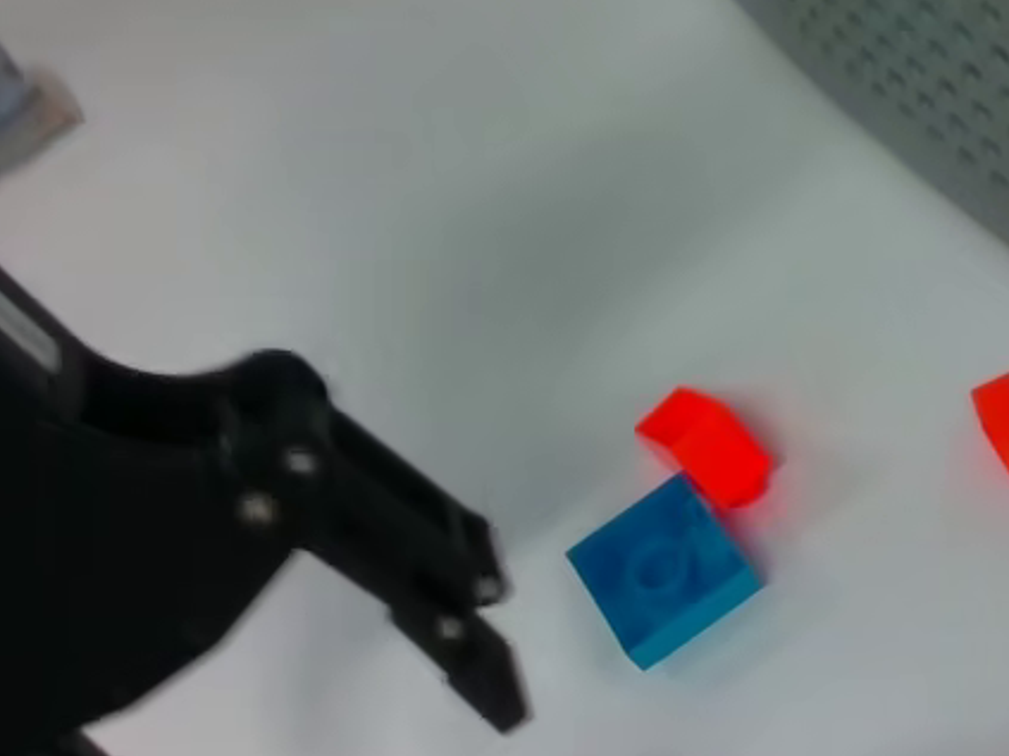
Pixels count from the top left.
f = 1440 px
Input: If air were blown at the blue block at (664, 566) from the photo's middle outward, which way would the blue block at (664, 566) be pushed, right or left?
Output: right
Input: If the camera pans right, does the blue block at (664, 566) leave the frame later or earlier than whatever is at the centre right now?
Output: later
